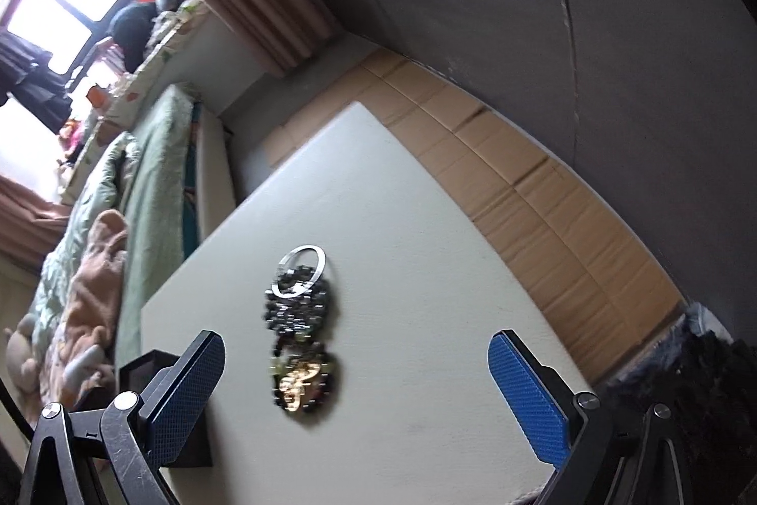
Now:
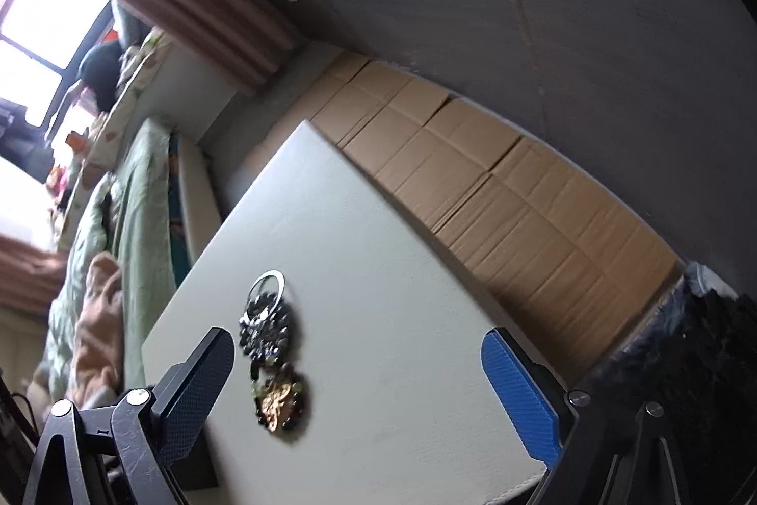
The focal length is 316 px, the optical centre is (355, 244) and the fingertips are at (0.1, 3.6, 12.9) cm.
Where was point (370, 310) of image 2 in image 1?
[421, 296]
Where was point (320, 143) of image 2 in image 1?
[374, 124]
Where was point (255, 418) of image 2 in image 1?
[270, 397]
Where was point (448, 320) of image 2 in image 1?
[503, 314]
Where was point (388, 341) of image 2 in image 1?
[437, 328]
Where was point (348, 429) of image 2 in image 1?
[381, 417]
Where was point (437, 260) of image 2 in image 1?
[497, 256]
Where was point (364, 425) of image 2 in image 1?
[400, 414]
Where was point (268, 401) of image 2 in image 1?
[290, 379]
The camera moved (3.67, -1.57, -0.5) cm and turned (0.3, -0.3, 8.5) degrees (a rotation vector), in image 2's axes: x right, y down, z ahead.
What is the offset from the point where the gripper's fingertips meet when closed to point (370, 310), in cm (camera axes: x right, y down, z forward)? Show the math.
In image 1: (421, 296)
Lens distortion: small
Corrected for the turn = (421, 296) rotated by (-0.3, 0.3, -8.5) degrees = (430, 287)
Parallax in x = 430 − 370 = 60 px
Pixels from centre = 430 − 355 = 75 px
Depth = (focal length × move right − pixels from centre × move ahead) / parallax = (316 × 3.67 − 75 × (-0.5)) / 60 = (1159.72 − (-37.5)) / 60 = 1197.22 / 60 = 20.0 cm
Right of the camera = (x − centre x) × depth / focal length = (370 − 355) × 20.0 / 316 = 0.9 cm
Down from the camera = (y − centre y) × depth / focal length = (310 − 244) × 20.0 / 316 = 4.2 cm
From the fingertips = (right, down, depth) − fingertips = (0.9, 4.2, 20.0) − (0.1, 3.6, 12.9) = (0.8, 0.6, 7.1) cm
Between the fingers? no
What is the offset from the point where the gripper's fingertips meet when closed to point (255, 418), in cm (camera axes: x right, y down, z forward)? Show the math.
In image 1: (270, 397)
Lens distortion: too large to triangulate
Estimated depth ≈ 23.0 cm
Right of the camera ≈ -8.5 cm
Down from the camera ≈ 14.9 cm
From the fingertips = (right, down, depth) − fingertips = (-8.5, 14.9, 23.0) − (0.1, 3.6, 12.9) = (-8.6, 11.3, 10.1) cm
Between the fingers? no
